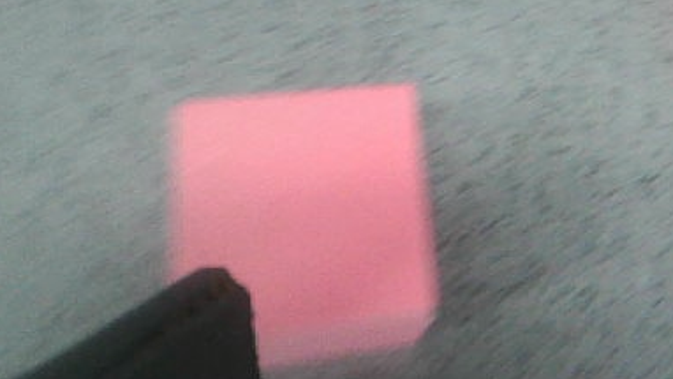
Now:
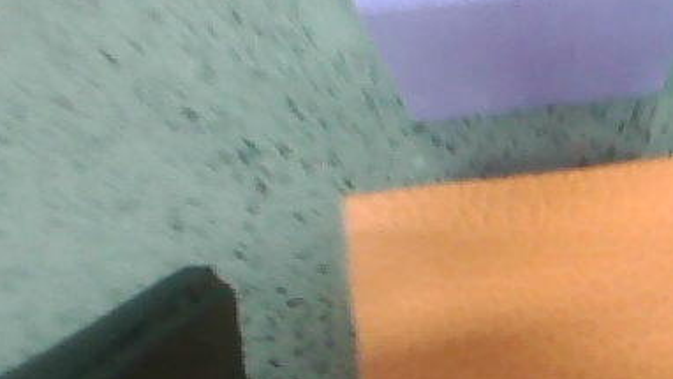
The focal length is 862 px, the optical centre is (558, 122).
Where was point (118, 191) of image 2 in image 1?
out of view
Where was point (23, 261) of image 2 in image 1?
out of view
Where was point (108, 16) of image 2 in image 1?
out of view
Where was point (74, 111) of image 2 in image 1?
out of view
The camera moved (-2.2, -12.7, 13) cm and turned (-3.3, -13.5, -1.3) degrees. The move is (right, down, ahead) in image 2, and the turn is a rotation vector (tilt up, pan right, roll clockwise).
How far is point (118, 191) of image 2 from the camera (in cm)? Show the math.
Same point in image 1: out of view, so can't triangulate
Depth ≈ 20.2 cm
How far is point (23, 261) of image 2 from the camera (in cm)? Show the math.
Same point in image 1: out of view, so can't triangulate
Depth ≈ 19.7 cm
